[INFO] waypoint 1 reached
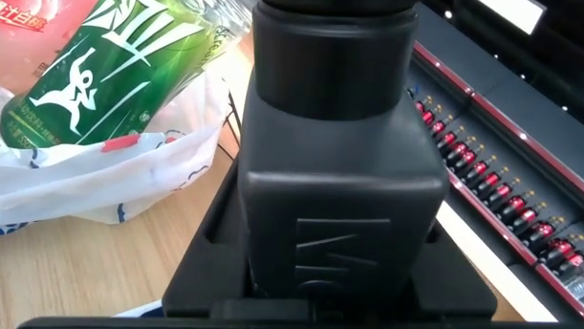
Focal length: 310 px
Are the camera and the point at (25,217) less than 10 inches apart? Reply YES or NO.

YES

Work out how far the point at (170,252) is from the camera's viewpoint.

Approximately 9.4 inches

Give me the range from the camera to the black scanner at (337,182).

Approximately 2.0 inches

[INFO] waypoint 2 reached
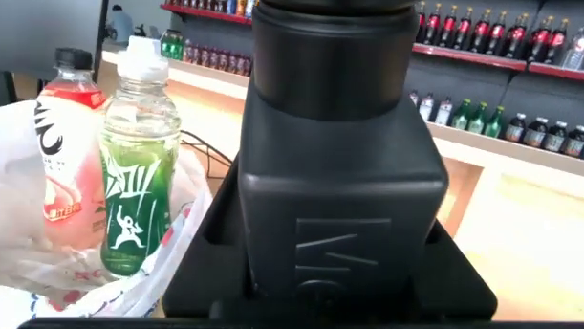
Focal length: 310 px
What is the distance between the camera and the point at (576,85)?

Approximately 65.5 inches

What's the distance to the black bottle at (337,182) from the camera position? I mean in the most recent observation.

Approximately 2.1 inches

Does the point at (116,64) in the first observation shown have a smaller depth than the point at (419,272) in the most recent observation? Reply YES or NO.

NO

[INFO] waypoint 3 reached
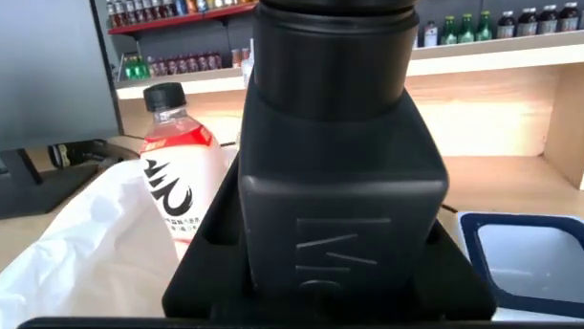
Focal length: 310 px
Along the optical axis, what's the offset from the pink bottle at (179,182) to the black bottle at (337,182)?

Approximately -7.3 inches

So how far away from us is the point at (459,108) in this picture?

Approximately 19.0 inches

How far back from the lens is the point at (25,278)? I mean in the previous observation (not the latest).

Approximately 11.5 inches

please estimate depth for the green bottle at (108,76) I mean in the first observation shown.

Approximately 6.4 inches

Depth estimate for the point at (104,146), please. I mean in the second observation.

Approximately 10.4 inches

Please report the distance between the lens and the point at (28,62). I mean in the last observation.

Approximately 21.9 inches

